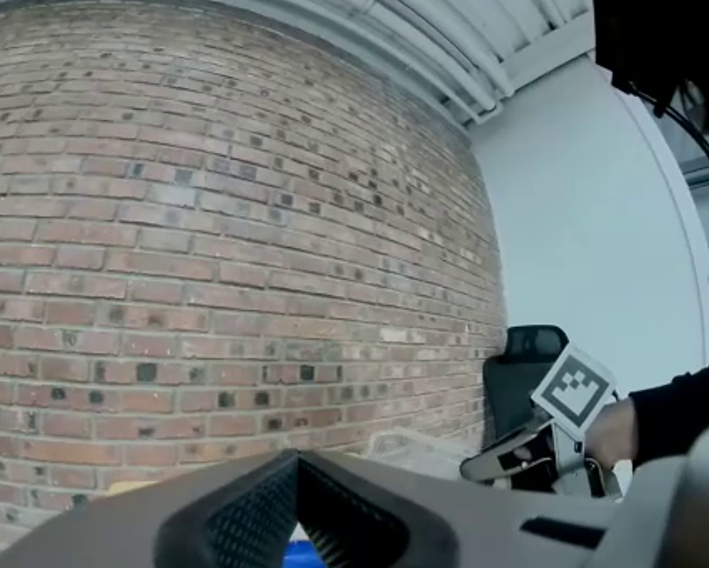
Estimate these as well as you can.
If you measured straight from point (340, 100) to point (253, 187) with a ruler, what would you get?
0.646 m

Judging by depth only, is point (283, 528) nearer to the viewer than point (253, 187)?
yes

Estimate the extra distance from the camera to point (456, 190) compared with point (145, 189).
0.933 m

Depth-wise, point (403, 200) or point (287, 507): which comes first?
point (287, 507)

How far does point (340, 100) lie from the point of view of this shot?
0.973 m

